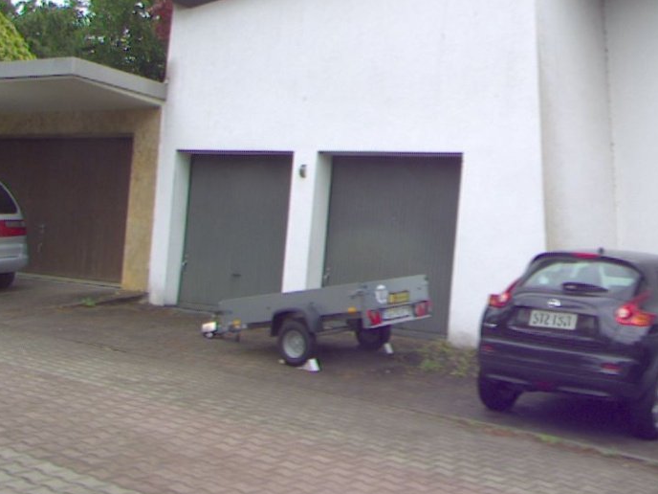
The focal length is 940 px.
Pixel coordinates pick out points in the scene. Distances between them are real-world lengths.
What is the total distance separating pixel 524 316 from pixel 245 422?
2450mm

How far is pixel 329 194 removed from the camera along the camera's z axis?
1323cm

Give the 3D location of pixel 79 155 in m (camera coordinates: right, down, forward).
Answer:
(-3.93, -1.41, 16.83)

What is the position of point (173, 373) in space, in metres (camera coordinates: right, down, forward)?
(-1.44, 1.18, 9.53)

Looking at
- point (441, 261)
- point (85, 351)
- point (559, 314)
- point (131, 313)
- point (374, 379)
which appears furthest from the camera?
point (131, 313)

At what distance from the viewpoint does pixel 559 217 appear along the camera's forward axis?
431 inches

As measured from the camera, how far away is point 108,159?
16.3 meters

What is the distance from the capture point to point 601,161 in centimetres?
1198

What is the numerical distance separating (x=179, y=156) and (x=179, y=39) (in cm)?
166

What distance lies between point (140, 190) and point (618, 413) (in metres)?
8.83

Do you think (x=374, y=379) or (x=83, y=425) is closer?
(x=83, y=425)

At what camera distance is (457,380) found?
9.74 meters

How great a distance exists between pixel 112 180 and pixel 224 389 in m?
8.11

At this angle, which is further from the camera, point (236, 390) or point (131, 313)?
point (131, 313)

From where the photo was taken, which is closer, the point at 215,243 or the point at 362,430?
the point at 362,430

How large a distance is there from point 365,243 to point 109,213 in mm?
5170

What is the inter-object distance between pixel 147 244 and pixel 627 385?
9357 millimetres

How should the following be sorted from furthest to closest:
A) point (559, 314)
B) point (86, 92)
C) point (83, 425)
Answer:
point (86, 92)
point (559, 314)
point (83, 425)

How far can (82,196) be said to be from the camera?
1671 centimetres

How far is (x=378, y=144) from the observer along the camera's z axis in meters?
12.5

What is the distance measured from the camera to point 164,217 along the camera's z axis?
15042 mm

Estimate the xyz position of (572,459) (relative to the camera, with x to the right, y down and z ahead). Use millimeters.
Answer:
(1823, 1543, 6896)

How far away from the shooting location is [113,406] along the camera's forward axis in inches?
302
